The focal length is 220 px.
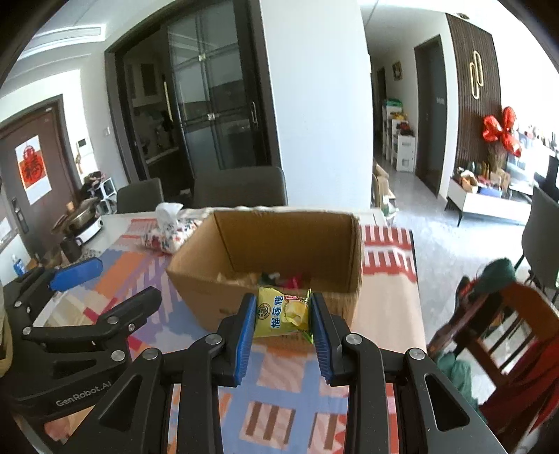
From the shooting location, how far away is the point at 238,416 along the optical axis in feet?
0.678

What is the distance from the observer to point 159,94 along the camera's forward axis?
2.059 metres

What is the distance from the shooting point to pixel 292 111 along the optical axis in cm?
112.7

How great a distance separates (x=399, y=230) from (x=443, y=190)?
2.229 meters

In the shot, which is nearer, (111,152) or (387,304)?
(387,304)

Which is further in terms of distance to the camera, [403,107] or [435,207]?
[403,107]

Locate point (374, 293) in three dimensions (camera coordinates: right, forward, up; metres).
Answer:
(0.164, 0.353, -0.094)

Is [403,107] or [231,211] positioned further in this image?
[403,107]

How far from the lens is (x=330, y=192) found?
1400 millimetres

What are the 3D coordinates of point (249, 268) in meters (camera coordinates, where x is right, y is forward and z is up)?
(-0.062, 0.406, -0.053)

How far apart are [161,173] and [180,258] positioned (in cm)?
237.0

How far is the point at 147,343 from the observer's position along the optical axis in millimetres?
303

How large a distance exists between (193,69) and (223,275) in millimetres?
1599

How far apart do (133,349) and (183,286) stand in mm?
213

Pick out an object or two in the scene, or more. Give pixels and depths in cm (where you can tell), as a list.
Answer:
- wooden chair [495, 335]
- dark mug [70, 250]
- open cardboard box [209, 297]: 24.2 cm
- yellow snack packet [283, 312]: 10.9 cm
- cooking pot [83, 221]
- floral tissue pouch [167, 230]: 51.5 cm

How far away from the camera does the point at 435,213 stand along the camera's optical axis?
1846 millimetres

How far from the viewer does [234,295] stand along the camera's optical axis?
0.221 metres

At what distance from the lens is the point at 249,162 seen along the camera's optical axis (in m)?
1.501
